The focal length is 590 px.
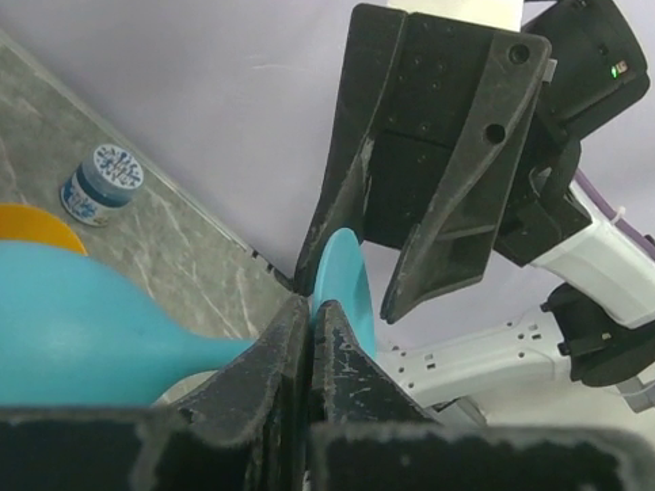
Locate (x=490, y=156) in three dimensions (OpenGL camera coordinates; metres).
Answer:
(0.059, 0.032, -0.211)

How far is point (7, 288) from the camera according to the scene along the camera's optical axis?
17.7cm

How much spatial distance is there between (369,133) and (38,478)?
202mm

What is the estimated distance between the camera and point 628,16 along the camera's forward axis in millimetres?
613

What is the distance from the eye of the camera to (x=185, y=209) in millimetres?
773

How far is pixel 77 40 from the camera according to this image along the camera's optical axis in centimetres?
74.4

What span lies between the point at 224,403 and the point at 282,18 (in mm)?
669

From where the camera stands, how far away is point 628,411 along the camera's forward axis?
107.0 centimetres

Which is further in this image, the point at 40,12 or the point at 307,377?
the point at 40,12

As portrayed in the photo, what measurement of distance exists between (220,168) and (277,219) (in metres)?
0.106

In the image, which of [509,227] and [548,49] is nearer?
[548,49]

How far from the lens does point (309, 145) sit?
2.518ft

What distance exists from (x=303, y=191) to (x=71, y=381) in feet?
2.120

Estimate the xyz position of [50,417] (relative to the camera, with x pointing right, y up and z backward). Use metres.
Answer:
(-0.016, -0.010, -0.035)

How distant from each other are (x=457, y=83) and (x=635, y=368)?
1.345ft

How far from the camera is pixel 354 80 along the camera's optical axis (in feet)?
0.743

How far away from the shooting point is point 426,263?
206mm

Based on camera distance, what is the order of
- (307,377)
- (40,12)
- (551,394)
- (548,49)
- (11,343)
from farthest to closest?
(551,394) → (40,12) → (548,49) → (11,343) → (307,377)

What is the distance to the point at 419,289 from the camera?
209 mm

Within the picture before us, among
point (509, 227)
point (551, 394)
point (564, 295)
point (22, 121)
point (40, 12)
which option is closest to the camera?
point (509, 227)

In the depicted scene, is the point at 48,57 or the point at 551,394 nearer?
the point at 48,57

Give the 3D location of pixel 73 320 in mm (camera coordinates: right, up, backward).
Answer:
(-75, -22, -176)

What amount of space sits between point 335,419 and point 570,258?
377mm
